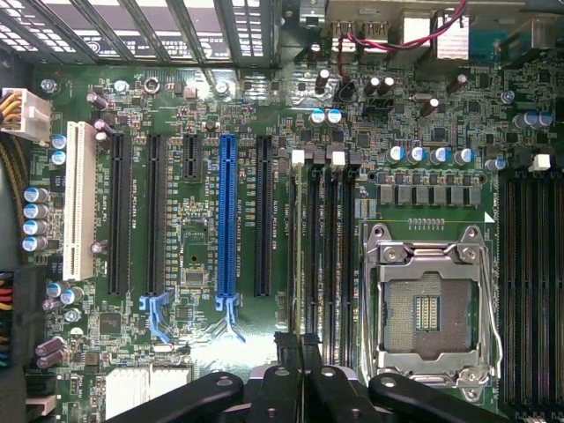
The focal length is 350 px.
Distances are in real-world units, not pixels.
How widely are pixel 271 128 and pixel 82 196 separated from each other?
4.42 inches

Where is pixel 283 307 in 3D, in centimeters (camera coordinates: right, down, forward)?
(0.1, 5.4, 20.1)

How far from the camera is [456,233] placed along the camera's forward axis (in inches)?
8.08

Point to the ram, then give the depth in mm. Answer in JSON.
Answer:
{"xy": [299, 252], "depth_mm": 197}

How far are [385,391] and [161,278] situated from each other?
144 millimetres

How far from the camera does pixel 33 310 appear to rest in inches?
7.28

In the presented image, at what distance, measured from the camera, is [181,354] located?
7.84 inches

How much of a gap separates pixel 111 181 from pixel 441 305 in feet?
0.67

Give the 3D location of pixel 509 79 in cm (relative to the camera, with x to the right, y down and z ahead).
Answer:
(14.0, -8.3, 21.0)

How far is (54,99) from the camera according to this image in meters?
0.20

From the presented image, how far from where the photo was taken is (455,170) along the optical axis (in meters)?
0.21

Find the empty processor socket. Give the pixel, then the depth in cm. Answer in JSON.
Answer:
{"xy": [427, 309], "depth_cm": 20.1}

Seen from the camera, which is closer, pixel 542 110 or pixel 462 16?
pixel 462 16

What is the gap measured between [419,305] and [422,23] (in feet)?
0.51

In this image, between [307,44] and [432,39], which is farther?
[307,44]

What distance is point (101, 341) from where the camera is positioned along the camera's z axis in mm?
198

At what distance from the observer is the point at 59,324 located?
0.649 ft

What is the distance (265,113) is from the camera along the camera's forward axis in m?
0.20
